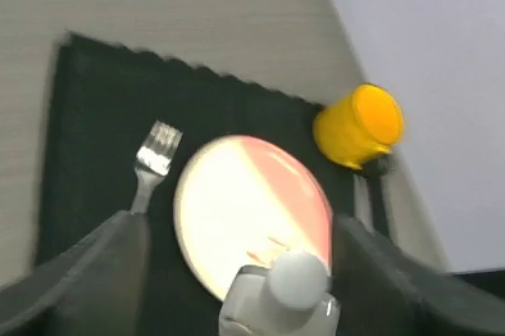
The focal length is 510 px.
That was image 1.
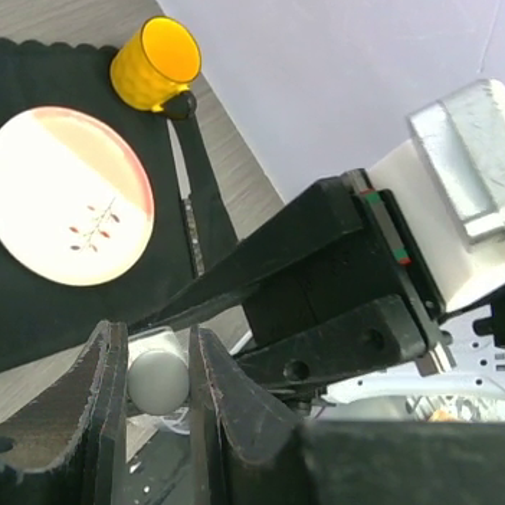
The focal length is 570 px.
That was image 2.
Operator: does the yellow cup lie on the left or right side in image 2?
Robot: left
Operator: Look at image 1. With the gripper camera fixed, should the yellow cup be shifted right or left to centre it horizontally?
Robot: left
